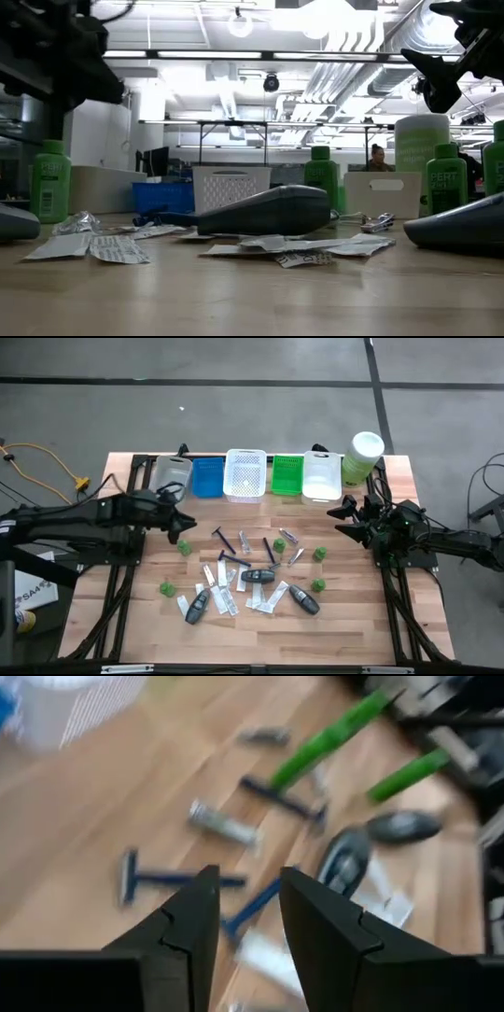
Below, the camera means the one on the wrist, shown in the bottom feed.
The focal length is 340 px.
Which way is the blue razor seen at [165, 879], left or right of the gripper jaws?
Left

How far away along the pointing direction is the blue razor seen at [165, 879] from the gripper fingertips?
Roughly 0.15 m

